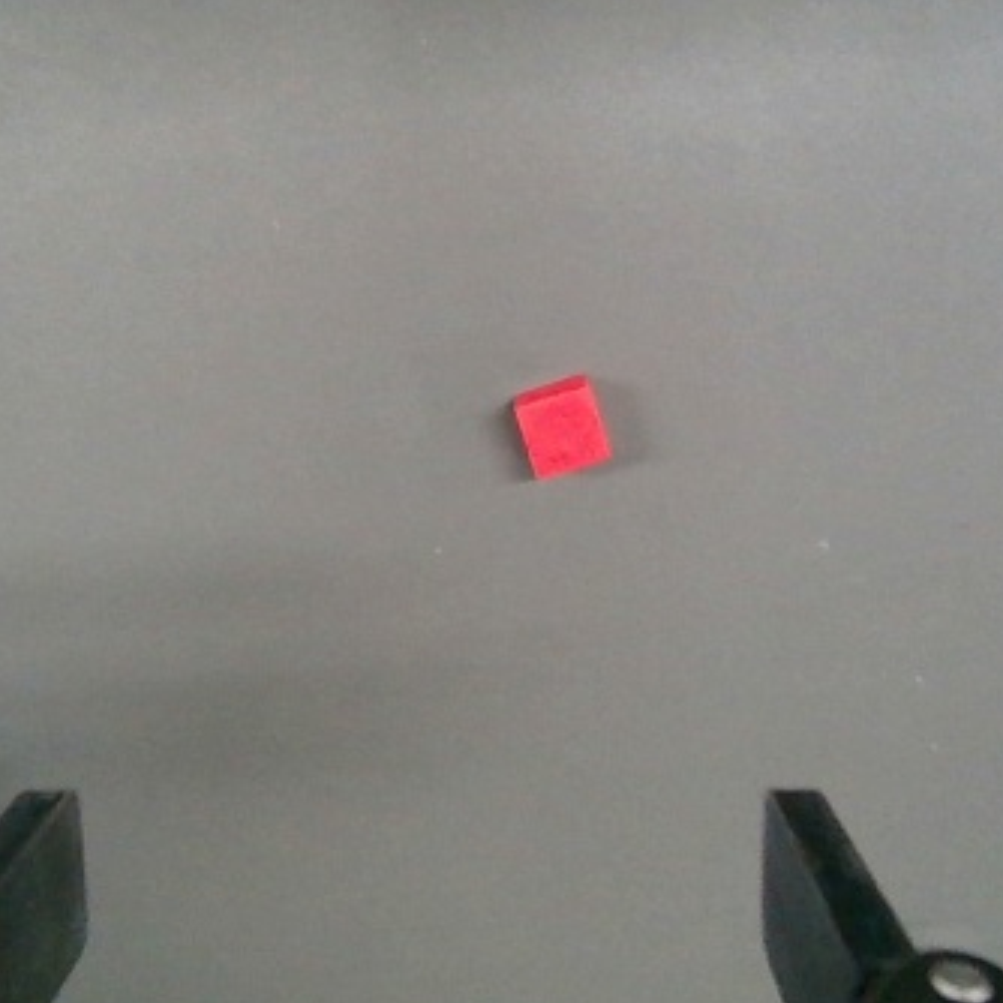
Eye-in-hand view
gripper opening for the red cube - 38 mm.
